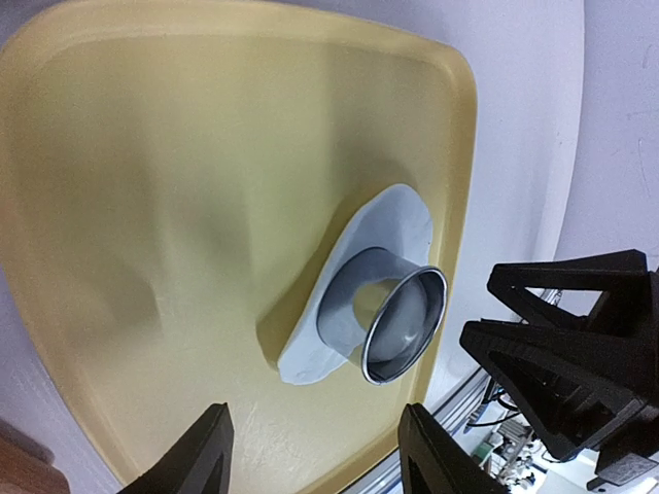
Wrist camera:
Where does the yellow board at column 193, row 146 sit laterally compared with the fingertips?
Left: 0.040 m.
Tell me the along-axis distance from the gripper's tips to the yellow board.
0.041 m.
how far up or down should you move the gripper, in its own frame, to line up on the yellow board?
Up: 0.070 m.
